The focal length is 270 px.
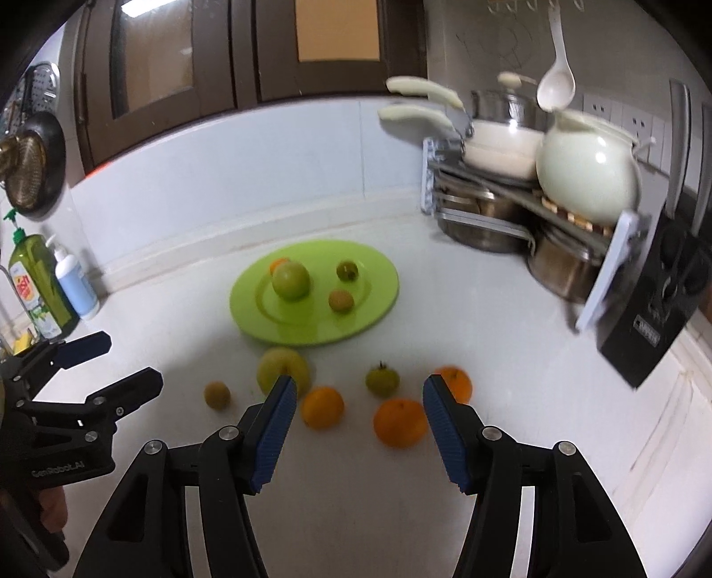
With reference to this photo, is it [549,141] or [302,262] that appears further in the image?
[302,262]

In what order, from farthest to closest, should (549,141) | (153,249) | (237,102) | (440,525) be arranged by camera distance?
(153,249) > (237,102) > (549,141) > (440,525)

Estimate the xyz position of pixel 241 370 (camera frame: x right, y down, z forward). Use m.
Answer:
(-0.125, 0.069, 0.265)

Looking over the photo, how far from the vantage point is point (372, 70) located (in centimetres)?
40.1

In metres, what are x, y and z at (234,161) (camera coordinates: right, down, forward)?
(-0.215, -0.246, 0.386)

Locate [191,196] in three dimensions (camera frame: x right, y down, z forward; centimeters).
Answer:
(-30.0, -19.3, 39.2)

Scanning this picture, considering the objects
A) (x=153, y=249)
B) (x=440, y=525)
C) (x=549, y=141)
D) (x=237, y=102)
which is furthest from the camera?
(x=153, y=249)

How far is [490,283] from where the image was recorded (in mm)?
363

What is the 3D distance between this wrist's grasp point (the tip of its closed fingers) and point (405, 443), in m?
0.090

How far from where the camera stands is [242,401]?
236mm

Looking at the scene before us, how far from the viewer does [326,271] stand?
0.389m

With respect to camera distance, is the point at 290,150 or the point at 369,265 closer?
the point at 369,265

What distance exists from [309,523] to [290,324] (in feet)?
0.693

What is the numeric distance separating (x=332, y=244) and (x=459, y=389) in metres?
0.301

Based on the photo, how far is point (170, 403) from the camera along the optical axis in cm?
22.7

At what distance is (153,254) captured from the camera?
0.410 m

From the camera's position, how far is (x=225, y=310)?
1.122 ft

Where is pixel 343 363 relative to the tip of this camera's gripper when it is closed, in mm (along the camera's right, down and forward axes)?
(-18, 21, 140)

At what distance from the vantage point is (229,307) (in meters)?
0.315

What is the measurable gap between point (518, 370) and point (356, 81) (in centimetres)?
56.4

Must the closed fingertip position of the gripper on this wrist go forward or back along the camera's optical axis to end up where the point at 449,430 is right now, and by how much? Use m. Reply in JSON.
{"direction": "back", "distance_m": 0.049}

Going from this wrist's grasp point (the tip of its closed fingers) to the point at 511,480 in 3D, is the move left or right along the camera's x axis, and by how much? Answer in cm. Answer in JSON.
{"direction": "right", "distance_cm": 3.8}

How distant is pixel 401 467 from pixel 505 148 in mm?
428

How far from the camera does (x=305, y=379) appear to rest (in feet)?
0.743

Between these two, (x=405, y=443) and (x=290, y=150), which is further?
(x=290, y=150)

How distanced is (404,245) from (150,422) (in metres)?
0.447

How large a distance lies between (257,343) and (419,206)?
43.4cm
